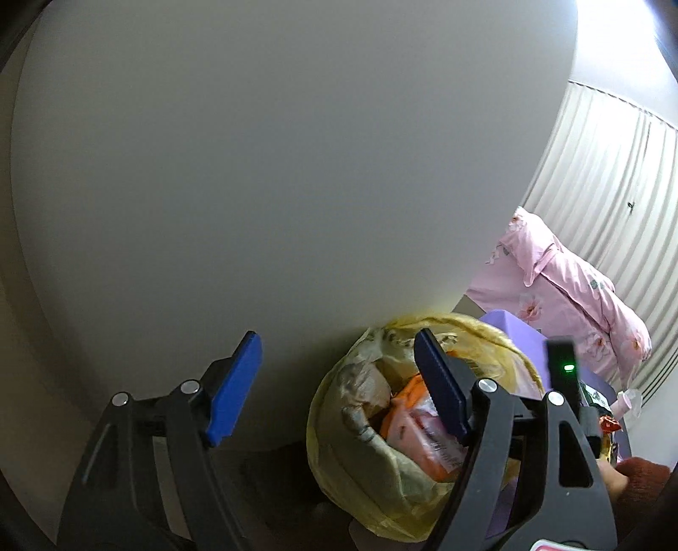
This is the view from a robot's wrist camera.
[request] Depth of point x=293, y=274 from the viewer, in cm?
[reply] Depth: 21.5 cm.
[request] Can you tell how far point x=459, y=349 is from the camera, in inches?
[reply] Close to 11.2 in.
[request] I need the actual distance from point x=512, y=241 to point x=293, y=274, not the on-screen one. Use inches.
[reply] Close to 35.5 in.
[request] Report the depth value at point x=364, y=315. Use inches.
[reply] 10.8 in.
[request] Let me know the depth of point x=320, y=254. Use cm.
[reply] Around 21.1 cm.
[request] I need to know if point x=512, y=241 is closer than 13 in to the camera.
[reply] no
